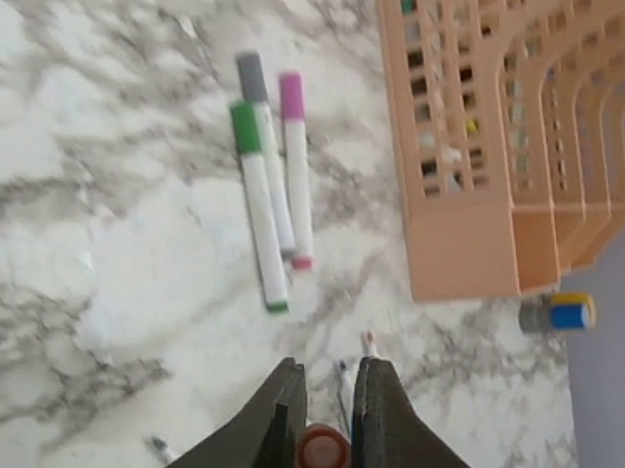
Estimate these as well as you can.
Query: What's the z-distance of the spot at [538, 381] from the camera, in inches?
Result: 26.7 inches
Query: The spot at [321, 453]: more than 10 inches from the lens or not?
Result: No
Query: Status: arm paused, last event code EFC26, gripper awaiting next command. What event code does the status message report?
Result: The status message reports event code EFC26.
Query: Say the depth of the spot at [404, 423]. Use inches.
Result: 3.9 inches
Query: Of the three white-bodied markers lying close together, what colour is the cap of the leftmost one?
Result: Green
Query: Say the depth of the spot at [232, 346]. Use inches.
Result: 14.4 inches
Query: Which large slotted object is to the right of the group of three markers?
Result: The peach-coloured basket
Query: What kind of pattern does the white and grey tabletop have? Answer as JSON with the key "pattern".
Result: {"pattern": "marbled"}
